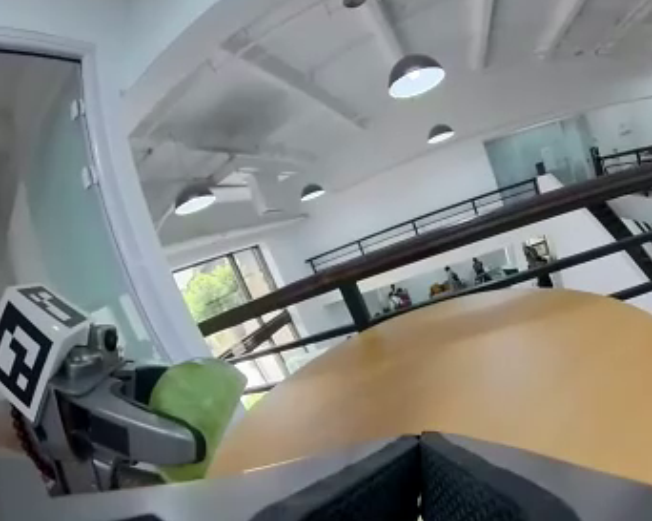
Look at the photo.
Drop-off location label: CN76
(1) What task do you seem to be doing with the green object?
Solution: Gripping or handling it
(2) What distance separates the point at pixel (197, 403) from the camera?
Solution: about 19 centimetres
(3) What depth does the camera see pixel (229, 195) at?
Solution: about 437 centimetres
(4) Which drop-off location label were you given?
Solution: CN76
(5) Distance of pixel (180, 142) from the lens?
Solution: about 435 centimetres
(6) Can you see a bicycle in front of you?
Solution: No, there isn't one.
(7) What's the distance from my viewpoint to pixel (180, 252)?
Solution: about 520 centimetres
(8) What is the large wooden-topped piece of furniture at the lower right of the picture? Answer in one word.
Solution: Table
